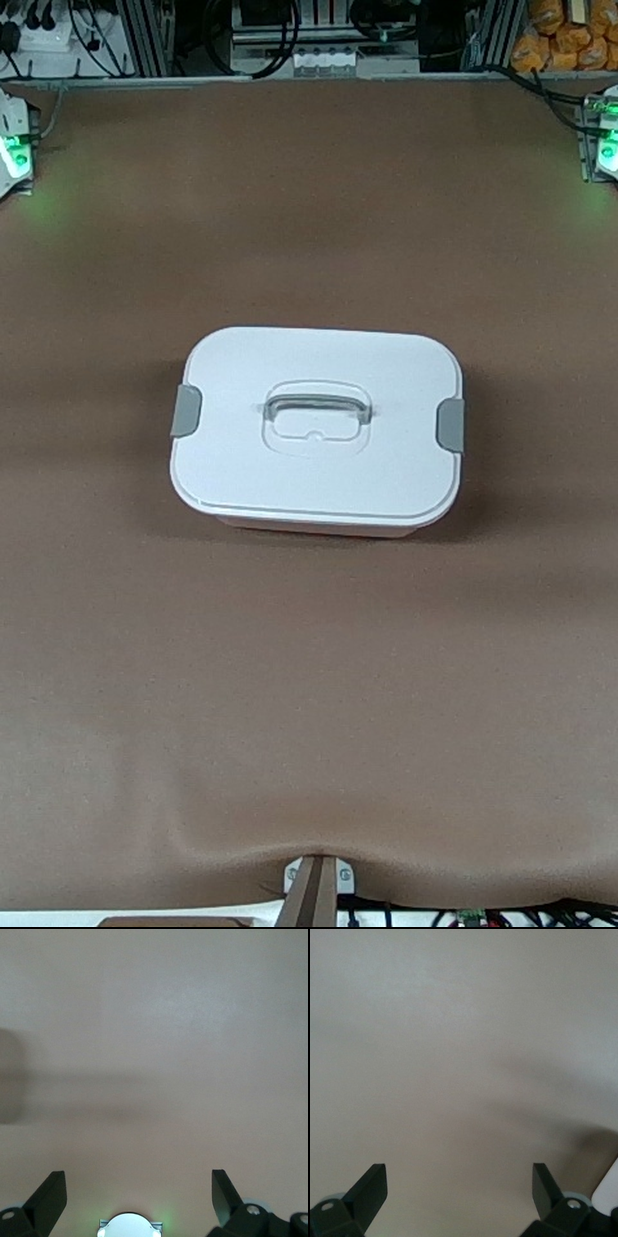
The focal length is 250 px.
> Where along the depth axis is the surface at (614, 1134), counting from the camera?
around 20.8 inches
> Tell me the distance from the viewpoint to the surface at (609, 997).
around 18.6 inches
> Say which is more distant from the camera: the surface at (450, 1179) or the surface at (436, 1034).
the surface at (450, 1179)
> Can you tell how far the surface at (496, 1143) is from the camera?
around 21.9 inches
> If I'm looking through this camera, how far away is the surface at (354, 1096)?
around 21.7 inches
